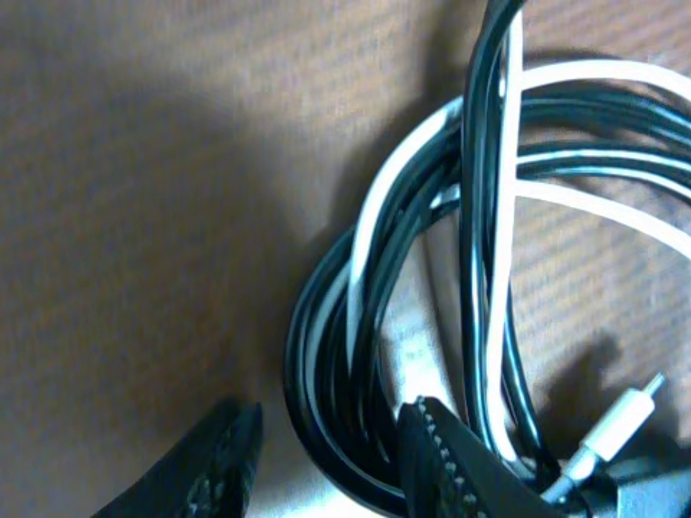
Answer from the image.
Tell me how far into the scene the spot at pixel (55, 478) sits, measured from the camera. Give it in inches.
About 3.5 in from the camera.
Length of the straight line joining the spot at pixel (599, 219) and the spot at pixel (55, 478) in inches?
Approximately 5.3 in.
How far away does the spot at pixel (91, 371) sit from the point where this was shot in inches?
3.6 in.
How much distance separates the camera from the spot at pixel (599, 219) in inches?
4.6 in or so.
How far back from the lens is the spot at pixel (518, 445) in inches?
Depth: 4.4 in.
From the spot at pixel (84, 223), how far is the spot at pixel (91, 371) in inches?
Roughly 1.2 in in a straight line.
camera to the spot at pixel (517, 174) distance pls
Give it in inches.
4.2 in from the camera.
